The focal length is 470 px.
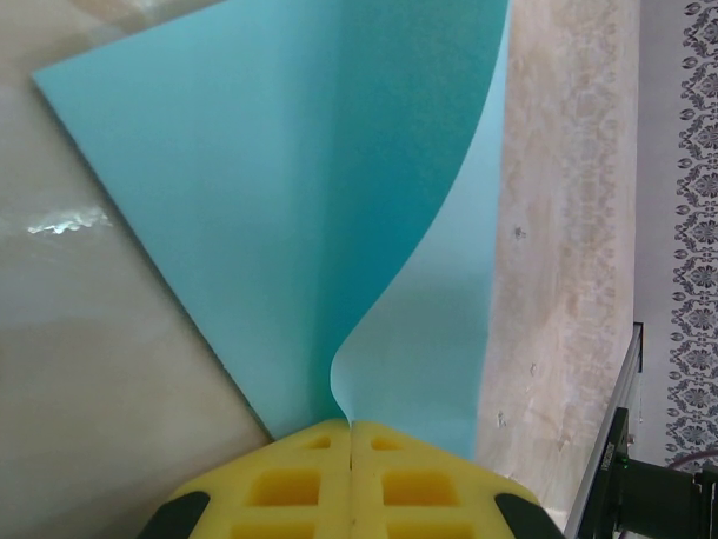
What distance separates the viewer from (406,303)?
0.116 m

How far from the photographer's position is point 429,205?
10.4 cm

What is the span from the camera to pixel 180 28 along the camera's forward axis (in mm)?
66

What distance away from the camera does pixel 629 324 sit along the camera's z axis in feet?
1.834

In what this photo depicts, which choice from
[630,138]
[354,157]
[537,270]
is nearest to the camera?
[354,157]

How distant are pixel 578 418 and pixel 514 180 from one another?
8.58 inches

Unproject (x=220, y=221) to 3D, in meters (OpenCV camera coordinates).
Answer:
(-0.022, -0.008, 0.073)

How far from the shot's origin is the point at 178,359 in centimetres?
7.1

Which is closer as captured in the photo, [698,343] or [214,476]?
[214,476]

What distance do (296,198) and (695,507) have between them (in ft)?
1.401

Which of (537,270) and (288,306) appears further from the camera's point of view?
(537,270)

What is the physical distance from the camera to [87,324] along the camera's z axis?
0.196 feet

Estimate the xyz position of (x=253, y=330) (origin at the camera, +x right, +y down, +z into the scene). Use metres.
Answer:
(-0.018, 0.011, 0.080)

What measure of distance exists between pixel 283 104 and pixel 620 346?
20.97 inches

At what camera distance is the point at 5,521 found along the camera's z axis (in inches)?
2.10

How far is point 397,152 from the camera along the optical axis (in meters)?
0.097

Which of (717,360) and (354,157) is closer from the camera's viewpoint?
(354,157)

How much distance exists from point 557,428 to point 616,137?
0.275 meters

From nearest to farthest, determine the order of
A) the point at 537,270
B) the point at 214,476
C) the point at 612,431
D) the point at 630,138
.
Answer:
the point at 214,476, the point at 537,270, the point at 612,431, the point at 630,138

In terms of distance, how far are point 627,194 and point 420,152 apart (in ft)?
1.569

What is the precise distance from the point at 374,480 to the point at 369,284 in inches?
1.63

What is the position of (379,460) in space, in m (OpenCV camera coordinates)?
(0.003, 0.030, 0.072)

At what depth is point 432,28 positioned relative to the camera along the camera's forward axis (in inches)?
3.88
